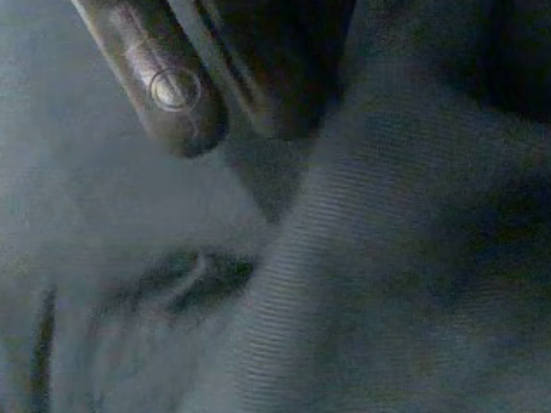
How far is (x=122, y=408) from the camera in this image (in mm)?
215

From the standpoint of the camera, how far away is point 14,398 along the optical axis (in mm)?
231

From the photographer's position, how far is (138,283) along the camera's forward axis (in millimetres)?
219

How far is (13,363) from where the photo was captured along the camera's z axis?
0.23 m

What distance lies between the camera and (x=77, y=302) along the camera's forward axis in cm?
23.1

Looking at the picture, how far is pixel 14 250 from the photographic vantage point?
0.800 feet
